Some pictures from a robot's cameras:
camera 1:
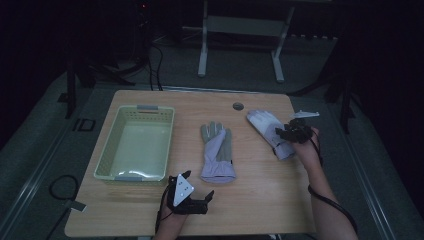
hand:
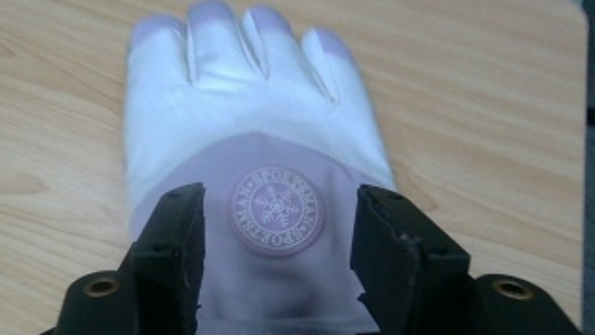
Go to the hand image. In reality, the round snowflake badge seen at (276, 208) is 28 millimeters wide.
